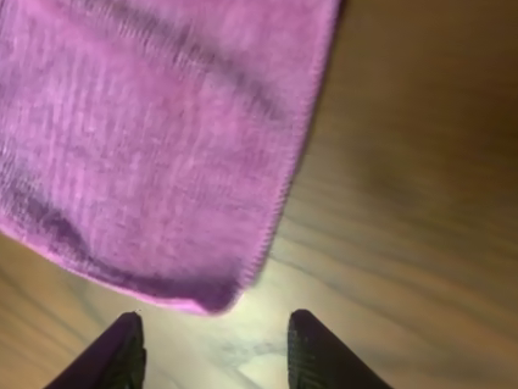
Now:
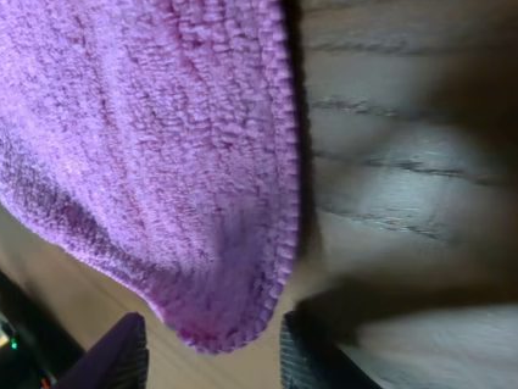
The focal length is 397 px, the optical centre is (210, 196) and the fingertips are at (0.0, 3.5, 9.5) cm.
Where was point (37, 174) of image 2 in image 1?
[31, 190]
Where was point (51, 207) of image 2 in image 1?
[41, 217]
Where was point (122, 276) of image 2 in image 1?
[100, 278]
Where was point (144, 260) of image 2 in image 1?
[123, 270]
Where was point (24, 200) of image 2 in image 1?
[13, 205]
